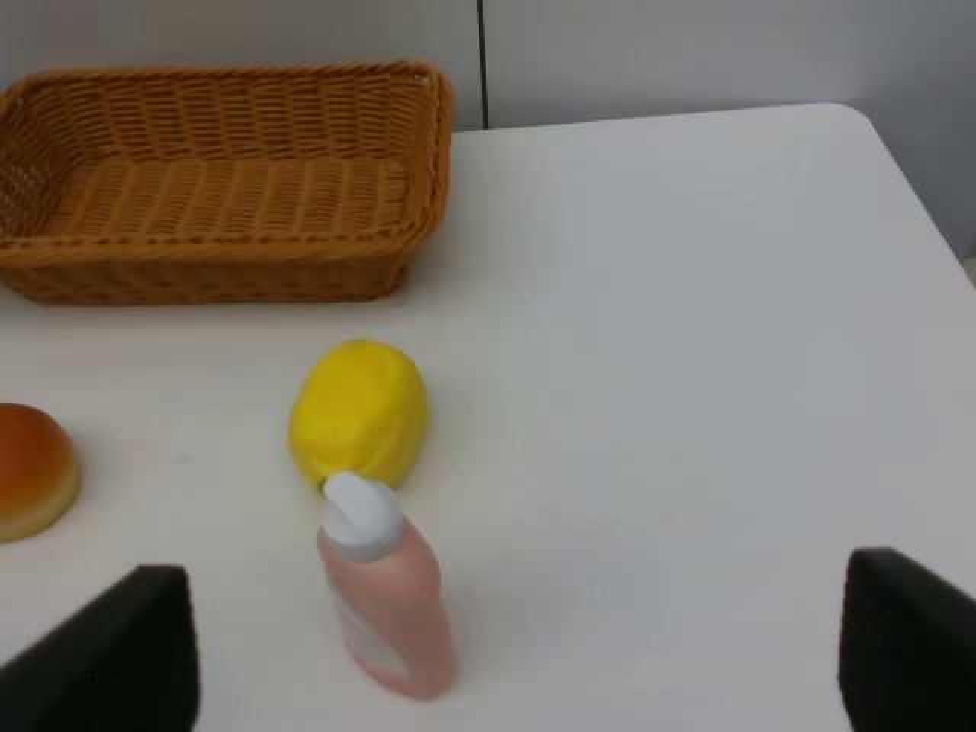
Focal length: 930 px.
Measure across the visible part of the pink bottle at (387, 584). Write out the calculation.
Physical span ≈ 4.2 cm
Endpoints: (335, 600), (438, 570)
Span in the image = √((438 - 335)² + (600 - 570)²) = 107 px
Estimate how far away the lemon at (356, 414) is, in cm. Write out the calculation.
Physical span ≈ 6.8 cm
Endpoints: (289, 421), (427, 407)
Span in the image = √((427 - 289)² + (421 - 407)²) = 139 px
Depth = focal length · physical span / span in the image = 930 · 6.8 / 139 = 45.5 cm
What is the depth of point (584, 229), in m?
0.603
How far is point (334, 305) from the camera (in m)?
0.561
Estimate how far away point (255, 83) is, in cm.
62.6
